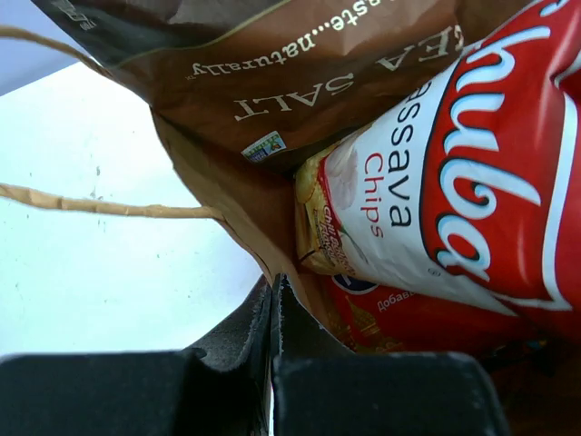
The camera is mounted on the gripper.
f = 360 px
farther item, point (158, 324) vs point (107, 133): Point (107, 133).
greater camera distance (point (489, 64), point (20, 71)): Point (20, 71).
point (523, 270) depth estimate: 10.8 cm.
